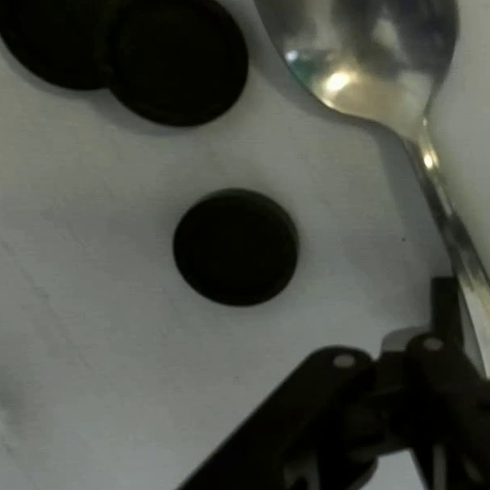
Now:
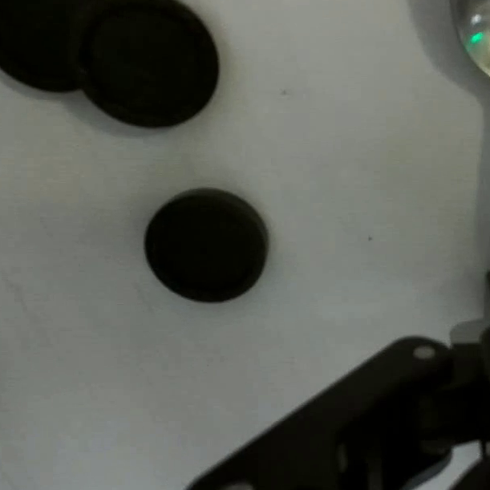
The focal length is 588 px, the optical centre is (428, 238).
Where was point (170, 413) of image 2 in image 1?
[198, 418]
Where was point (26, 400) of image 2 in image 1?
[52, 405]
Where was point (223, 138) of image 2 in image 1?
[252, 136]
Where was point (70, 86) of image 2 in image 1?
[96, 84]
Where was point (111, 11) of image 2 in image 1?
[137, 5]
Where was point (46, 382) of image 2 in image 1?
[72, 386]
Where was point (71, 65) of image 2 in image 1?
[97, 62]
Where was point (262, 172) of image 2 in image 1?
[292, 172]
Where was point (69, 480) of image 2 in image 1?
[96, 485]
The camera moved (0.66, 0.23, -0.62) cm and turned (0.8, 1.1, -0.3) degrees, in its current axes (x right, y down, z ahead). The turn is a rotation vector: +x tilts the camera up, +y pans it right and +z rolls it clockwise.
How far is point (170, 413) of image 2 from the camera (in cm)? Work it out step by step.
Same point in image 1: (198, 418)
Lens distortion: small
Without the rotation = (198, 418) rotated by (-0.8, -1.1, 0.3) degrees = (183, 427)
Disparity in y = 427 - 413 = 14 px
Pixels from centre = 427 - 238 = 189 px
Depth = (focal length * move down - pixels from centre * move ahead) / disparity = (588 * 0.23 - 189 * (-0.62)) / 14 = (135.24 - (-117.18)) / 14 = 252.42 / 14 = 18.0 cm
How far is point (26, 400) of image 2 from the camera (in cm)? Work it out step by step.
Same point in image 1: (52, 405)
Lens distortion: small
Without the rotation = (52, 405) rotated by (-0.8, -1.1, 0.3) degrees = (33, 414)
Disparity in y = 414 - 400 = 14 px
Pixels from centre = 414 - 238 = 176 px
Depth = (focal length * move down - pixels from centre * move ahead) / disparity = (588 * 0.23 - 176 * (-0.62)) / 14 = (135.24 - (-109.12)) / 14 = 244.36 / 14 = 17.5 cm
